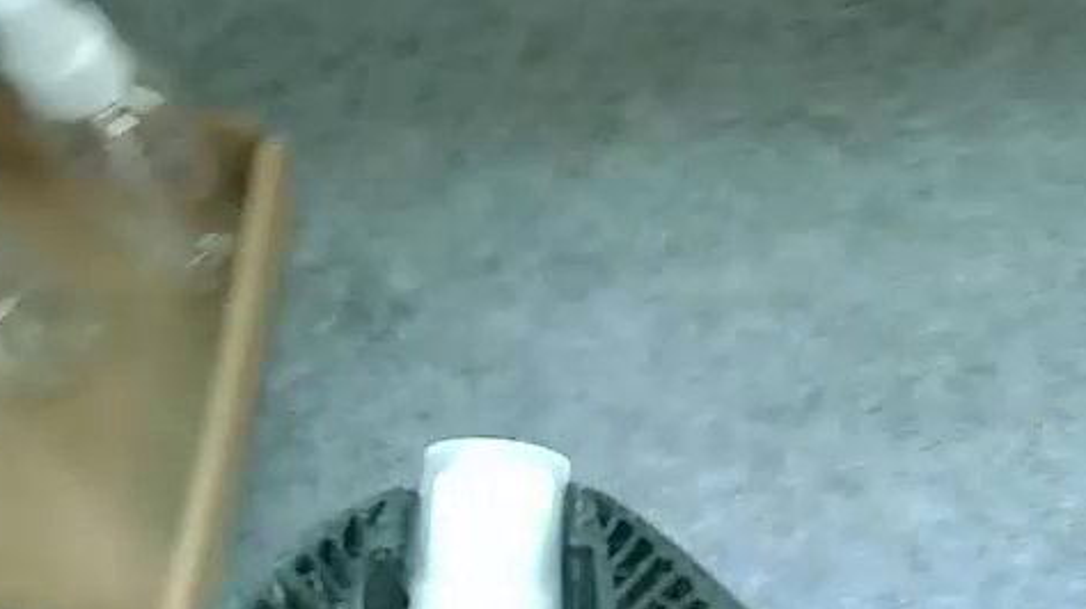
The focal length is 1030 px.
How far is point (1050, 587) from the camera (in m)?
0.331
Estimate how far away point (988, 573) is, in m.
0.331
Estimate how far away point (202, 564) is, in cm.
28.3
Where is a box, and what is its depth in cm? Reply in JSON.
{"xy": [74, 509], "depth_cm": 31.4}
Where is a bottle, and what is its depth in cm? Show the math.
Pixel: (111, 120)
Endpoints: (54, 147), (155, 73)
Apparent span = √((155 - 54)² + (147 - 73)²) = 125 px
Physical span ≈ 3.2 cm
Distance from the camera = focal length · physical span / apparent span = 1030 · 3.2 / 125 = 26.4 cm
